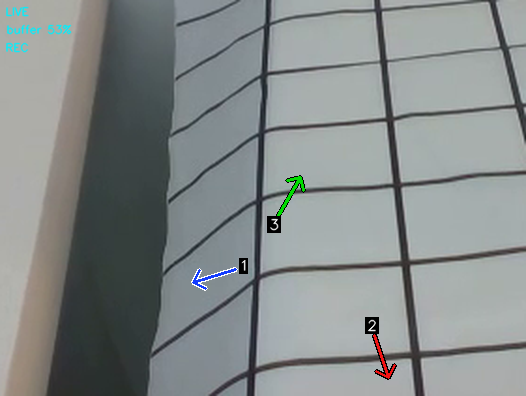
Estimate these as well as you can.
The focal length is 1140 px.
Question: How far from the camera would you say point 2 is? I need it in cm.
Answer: 34.2 centimetres

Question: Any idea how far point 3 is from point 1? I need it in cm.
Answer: 6.0 centimetres

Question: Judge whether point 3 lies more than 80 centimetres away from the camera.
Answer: no

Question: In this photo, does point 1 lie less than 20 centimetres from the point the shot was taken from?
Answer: no

